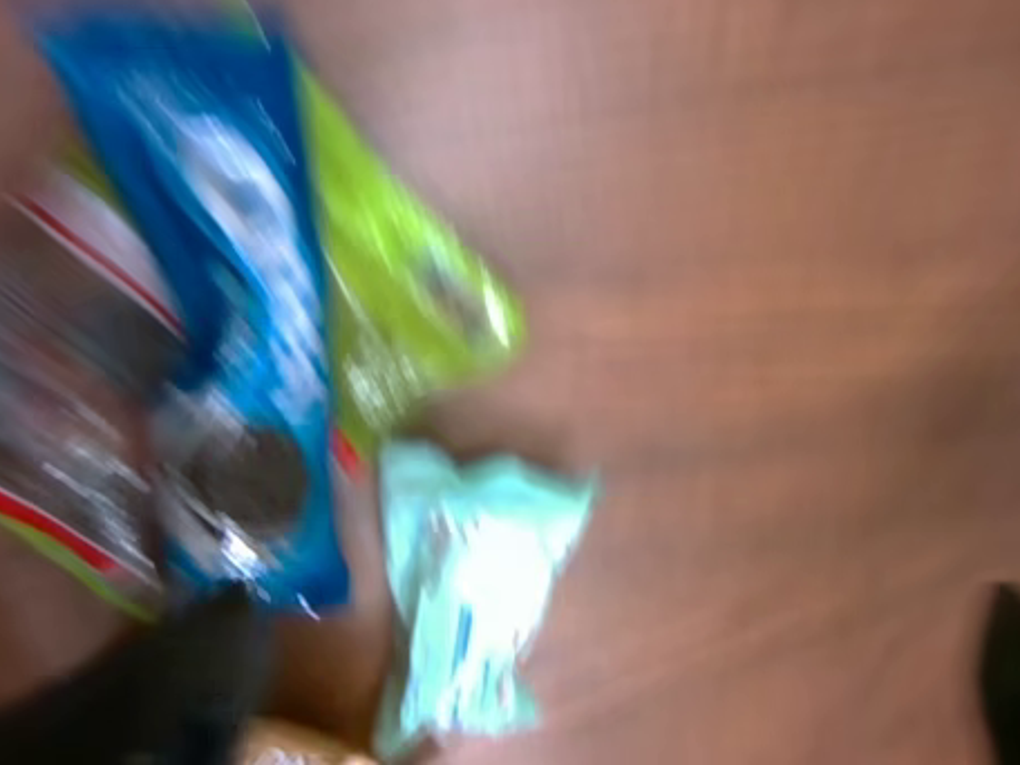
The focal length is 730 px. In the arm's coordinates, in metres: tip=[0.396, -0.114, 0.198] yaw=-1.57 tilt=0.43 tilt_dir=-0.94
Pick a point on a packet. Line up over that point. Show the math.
Packet: at (32, 365)
Spot straight below the gripper: (432, 358)
Offset right in the image ~ -0.120 m
Offset up in the image ~ 0.005 m
Image right, in the arm's axes = (cos(yaw), sin(yaw)) = (cos(-1.57), sin(-1.57)) = (0.001, -1.000)
Image up, in the arm's axes = (-sin(yaw), cos(yaw)) = (1.000, 0.001)
Move = offset right * image right + offset up * image up = -0.120 * (0.001, -1.000) + 0.005 * (1.000, 0.001) = (0.005, 0.120) m
Goal = tip + move = (0.396, -0.114) + (0.005, 0.120) = (0.401, 0.006) m
Distance to move = sqrt(0.005**2 + 0.120**2) = 0.120 m
Lined up before moving (within 0.02 m)? 0.120 >= 0.02, so no
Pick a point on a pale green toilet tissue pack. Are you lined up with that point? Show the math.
Pale green toilet tissue pack: at (484, 520)
Spot straight below the gripper: (432, 358)
Offset right in the image ~ 0.016 m
Offset up in the image ~ -0.063 m
Image right, in the arm's axes = (cos(yaw), sin(yaw)) = (cos(-1.57), sin(-1.57)) = (0.001, -1.000)
Image up, in the arm's axes = (-sin(yaw), cos(yaw)) = (1.000, 0.001)
Move = offset right * image right + offset up * image up = 0.016 * (0.001, -1.000) + (-0.063) * (1.000, 0.001) = (-0.063, -0.016) m
Goal = tip + move = (0.396, -0.114) + (-0.063, -0.016) = (0.333, -0.130) m
Distance to move = sqrt((-0.063)**2 + (-0.016)**2) = 0.065 m
Lined up (within 0.02 m)? 0.065 >= 0.02, so no
